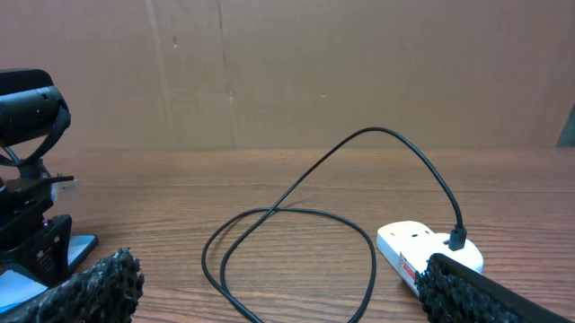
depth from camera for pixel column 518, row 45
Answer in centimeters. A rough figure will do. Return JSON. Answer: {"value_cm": 52}
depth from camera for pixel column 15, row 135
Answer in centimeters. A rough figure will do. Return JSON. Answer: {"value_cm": 26}
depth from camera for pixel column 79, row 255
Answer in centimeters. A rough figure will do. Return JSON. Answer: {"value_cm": 35}
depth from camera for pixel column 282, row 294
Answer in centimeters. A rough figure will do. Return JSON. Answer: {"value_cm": 30}
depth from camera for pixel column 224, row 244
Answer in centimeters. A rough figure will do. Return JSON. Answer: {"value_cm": 37}
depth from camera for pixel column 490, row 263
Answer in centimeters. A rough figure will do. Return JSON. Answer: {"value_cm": 32}
